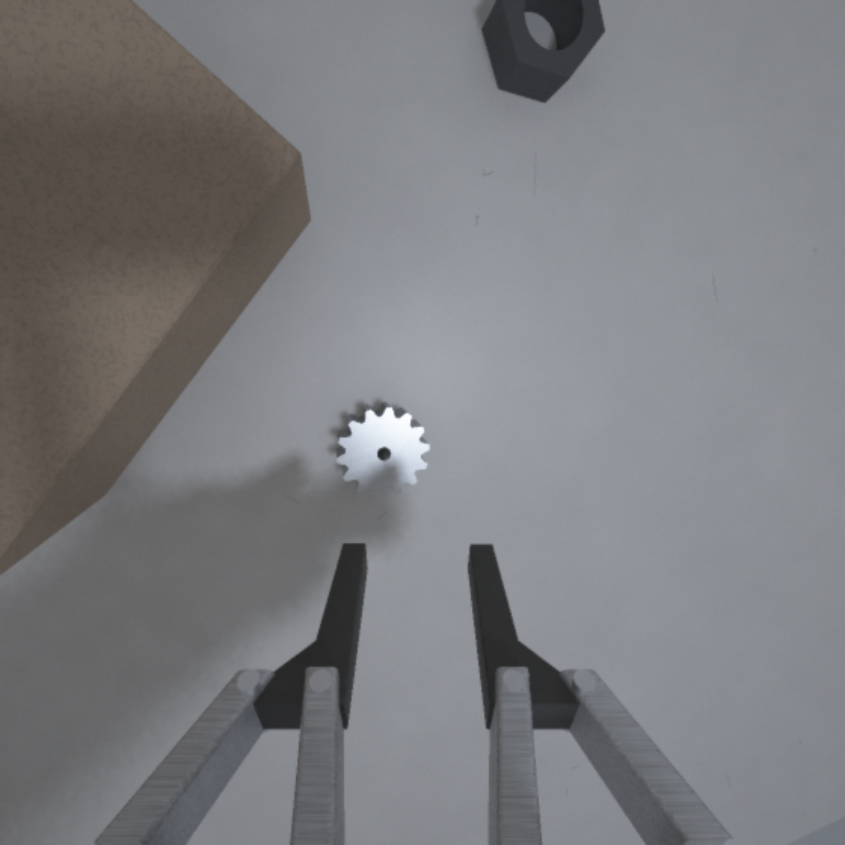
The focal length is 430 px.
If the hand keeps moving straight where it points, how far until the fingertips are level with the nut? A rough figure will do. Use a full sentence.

In the pointing direction, the distance still to close between the jaws and the nut is 125 millimeters.

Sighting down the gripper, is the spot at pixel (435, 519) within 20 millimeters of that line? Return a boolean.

False

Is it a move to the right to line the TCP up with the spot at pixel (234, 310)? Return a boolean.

False

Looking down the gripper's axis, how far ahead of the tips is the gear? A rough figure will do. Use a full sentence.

The axial distance from the jaws to the gear is 66 millimeters.

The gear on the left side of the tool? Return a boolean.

True

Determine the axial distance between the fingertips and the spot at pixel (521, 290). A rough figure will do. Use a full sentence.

In the pointing direction, the distance still to close between the jaws and the spot at pixel (521, 290) is 118 millimeters.

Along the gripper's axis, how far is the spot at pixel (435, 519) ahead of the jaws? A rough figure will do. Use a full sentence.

Measured along the approach axis, the fingertips are short of the spot at pixel (435, 519) by 72 millimeters.

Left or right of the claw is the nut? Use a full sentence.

From the hand's current position, the nut is to the right.

